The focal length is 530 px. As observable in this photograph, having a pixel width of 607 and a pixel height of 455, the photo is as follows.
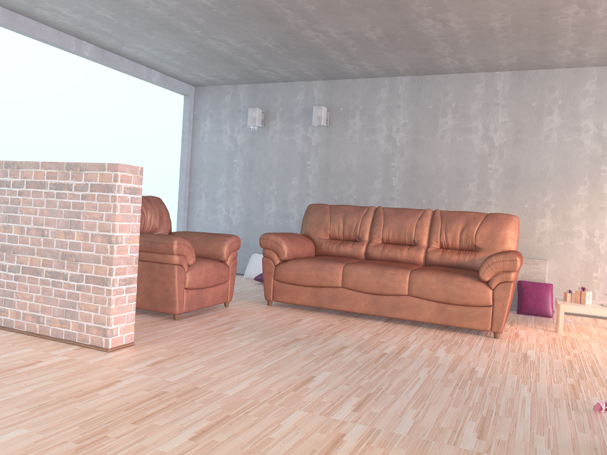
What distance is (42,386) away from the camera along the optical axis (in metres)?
2.34

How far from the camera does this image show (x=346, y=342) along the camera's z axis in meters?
3.53

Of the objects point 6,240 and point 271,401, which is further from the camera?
point 6,240

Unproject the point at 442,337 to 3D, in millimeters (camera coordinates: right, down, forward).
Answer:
(1021, 808, 3860)

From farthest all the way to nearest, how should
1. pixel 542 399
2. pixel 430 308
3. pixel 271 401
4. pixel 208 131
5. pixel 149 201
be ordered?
pixel 208 131
pixel 149 201
pixel 430 308
pixel 542 399
pixel 271 401

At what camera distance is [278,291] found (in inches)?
183

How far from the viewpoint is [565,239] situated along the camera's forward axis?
17.3 feet

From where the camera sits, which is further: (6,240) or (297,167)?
(297,167)

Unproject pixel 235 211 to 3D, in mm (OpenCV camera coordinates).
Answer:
(-893, -205, 6853)

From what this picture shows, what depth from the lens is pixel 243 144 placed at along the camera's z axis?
680cm

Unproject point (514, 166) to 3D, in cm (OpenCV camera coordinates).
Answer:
(220, -63, 548)

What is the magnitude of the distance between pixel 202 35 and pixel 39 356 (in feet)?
11.0

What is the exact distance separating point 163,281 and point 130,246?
842 mm

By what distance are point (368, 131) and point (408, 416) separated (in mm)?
4333

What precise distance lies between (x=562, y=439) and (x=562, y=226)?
3.65 meters

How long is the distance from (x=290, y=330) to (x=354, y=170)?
9.49 feet

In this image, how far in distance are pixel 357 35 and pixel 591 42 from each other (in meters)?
2.01

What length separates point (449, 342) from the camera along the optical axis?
370cm

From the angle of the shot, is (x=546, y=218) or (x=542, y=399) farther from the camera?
(x=546, y=218)

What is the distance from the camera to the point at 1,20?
456 centimetres

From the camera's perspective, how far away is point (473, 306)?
157 inches

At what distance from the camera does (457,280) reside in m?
4.02

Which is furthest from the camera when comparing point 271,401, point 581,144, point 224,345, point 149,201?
point 581,144
